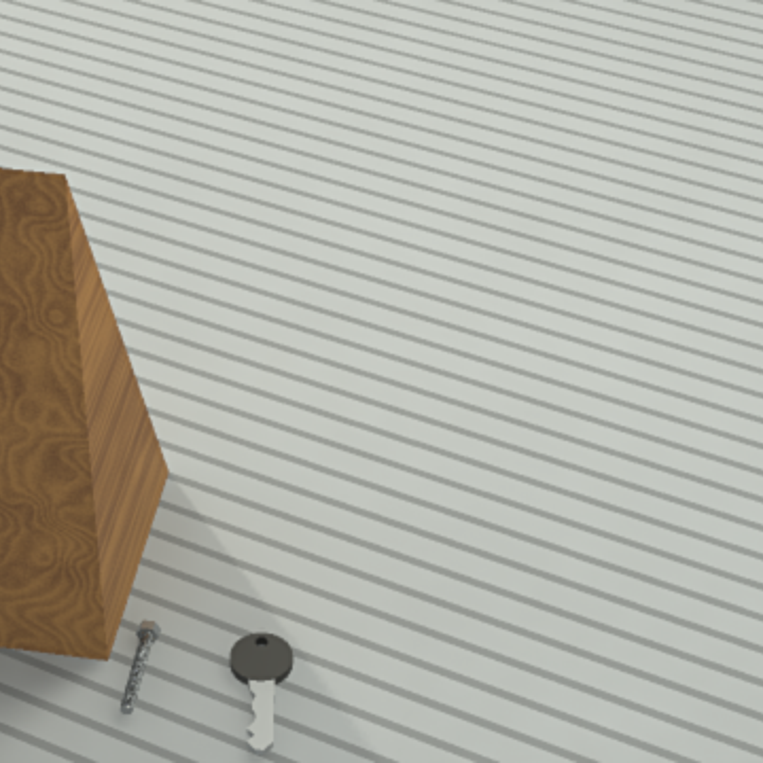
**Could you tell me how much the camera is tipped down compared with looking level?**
Roughly 40 degrees.

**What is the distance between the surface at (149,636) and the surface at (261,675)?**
Roughly 3.7 cm.

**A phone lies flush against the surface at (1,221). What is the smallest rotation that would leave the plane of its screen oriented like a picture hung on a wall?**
Roughly 0 degrees.

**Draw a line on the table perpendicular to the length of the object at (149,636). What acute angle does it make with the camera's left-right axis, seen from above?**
Roughly 5 degrees.

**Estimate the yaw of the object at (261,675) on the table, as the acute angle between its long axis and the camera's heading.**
Roughly 12 degrees.

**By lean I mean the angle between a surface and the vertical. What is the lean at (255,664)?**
Roughly 90 degrees.

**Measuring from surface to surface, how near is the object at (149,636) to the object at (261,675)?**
Roughly 2.3 cm.

